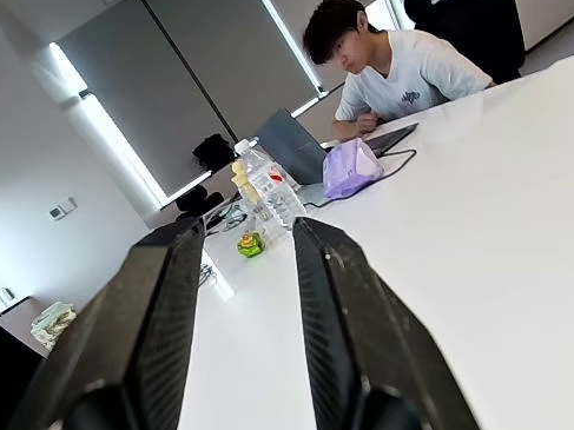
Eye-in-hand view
Please report the distance between the lens and the purple bag. Answer in inches. Return JSON.
Answer: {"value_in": 29.1}
Grasp planning: width of the purple bag in inches? Return JSON.
Answer: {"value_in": 4.7}
How distant is the purple bag near (x=353, y=169) from the T-shirt near (x=430, y=74) in inches? Return JSON.
Answer: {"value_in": 24.7}
